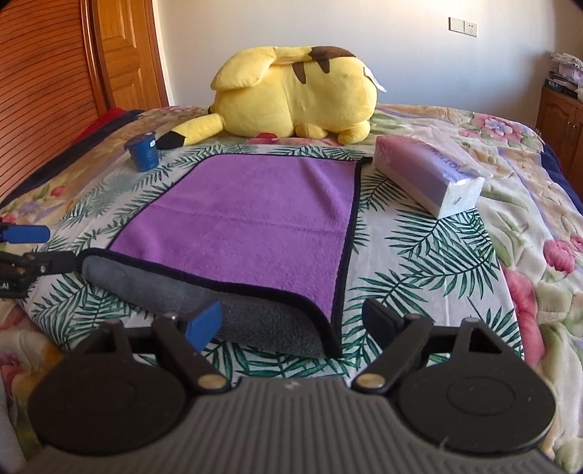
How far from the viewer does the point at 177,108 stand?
85.3cm

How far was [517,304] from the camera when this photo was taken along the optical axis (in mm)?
212

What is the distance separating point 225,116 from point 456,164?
0.483 metres

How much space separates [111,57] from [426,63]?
1.791m

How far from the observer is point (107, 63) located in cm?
101.9

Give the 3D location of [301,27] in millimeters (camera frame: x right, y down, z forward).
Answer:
(51, -1180, 1172)

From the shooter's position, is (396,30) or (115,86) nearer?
(396,30)

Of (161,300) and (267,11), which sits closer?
(161,300)

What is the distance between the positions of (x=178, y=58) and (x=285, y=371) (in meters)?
1.990

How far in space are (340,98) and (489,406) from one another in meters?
0.565

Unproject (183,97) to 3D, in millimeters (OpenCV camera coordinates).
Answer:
(-784, -1017, 1635)

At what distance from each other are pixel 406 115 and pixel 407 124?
0.080 metres

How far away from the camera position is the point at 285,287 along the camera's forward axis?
0.234 metres

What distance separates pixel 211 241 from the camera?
11.33 inches

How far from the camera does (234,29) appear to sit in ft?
4.083

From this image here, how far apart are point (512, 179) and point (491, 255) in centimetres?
31.6

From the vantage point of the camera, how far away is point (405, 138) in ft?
1.164

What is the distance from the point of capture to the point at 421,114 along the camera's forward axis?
672 millimetres

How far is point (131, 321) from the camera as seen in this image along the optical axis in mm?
210

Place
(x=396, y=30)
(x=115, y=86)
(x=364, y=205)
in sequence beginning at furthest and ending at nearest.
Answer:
(x=115, y=86), (x=396, y=30), (x=364, y=205)

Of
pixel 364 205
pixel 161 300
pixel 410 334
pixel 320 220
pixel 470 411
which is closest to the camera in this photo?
pixel 470 411

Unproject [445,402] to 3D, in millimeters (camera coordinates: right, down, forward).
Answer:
(33, 35, 44)

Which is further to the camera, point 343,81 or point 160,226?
point 343,81
